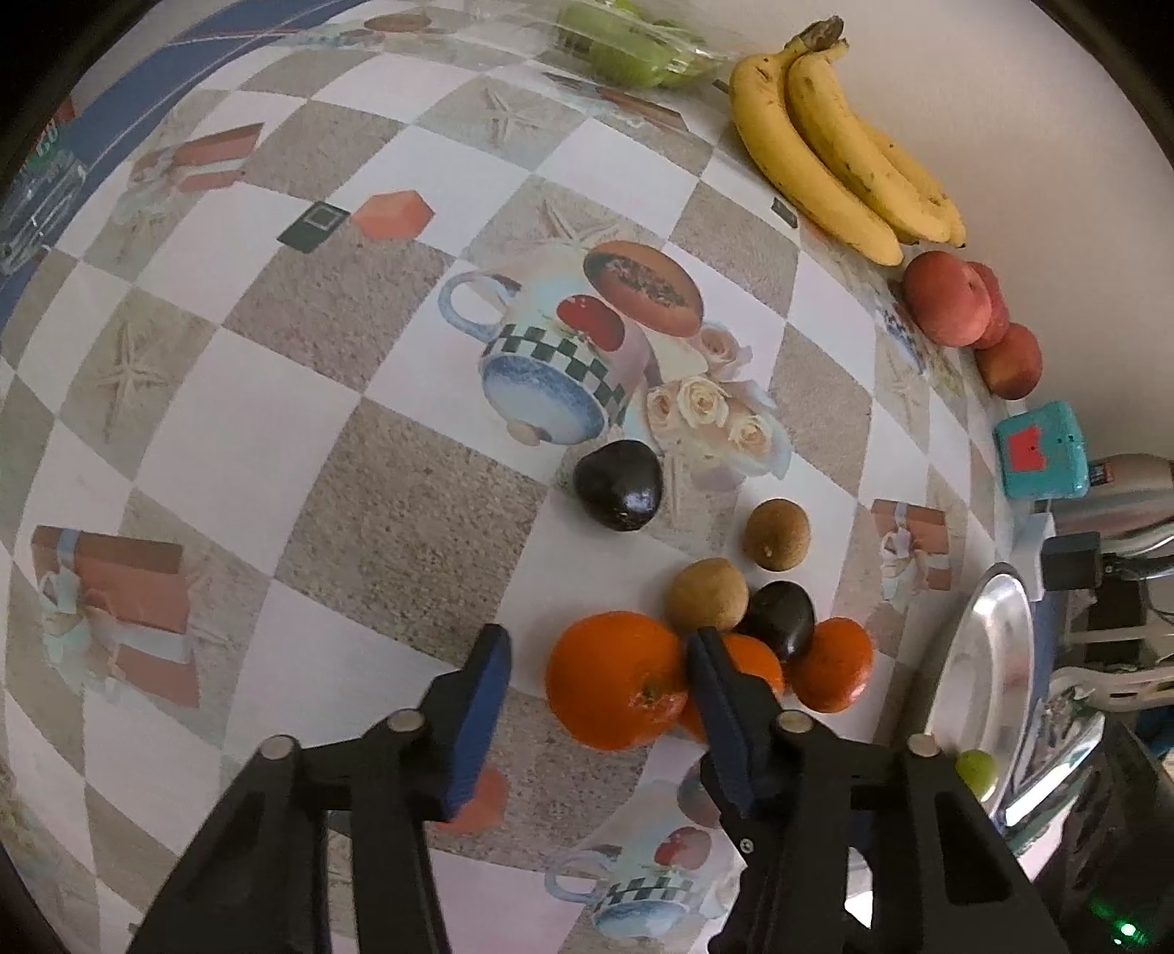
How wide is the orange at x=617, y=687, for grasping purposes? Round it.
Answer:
About 4cm, judging by the image.
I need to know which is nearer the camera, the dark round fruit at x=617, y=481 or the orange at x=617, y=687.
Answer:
Should be the orange.
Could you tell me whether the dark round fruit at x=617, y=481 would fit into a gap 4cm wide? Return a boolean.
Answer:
true
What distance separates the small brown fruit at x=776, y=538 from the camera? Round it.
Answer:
Maybe 14cm.
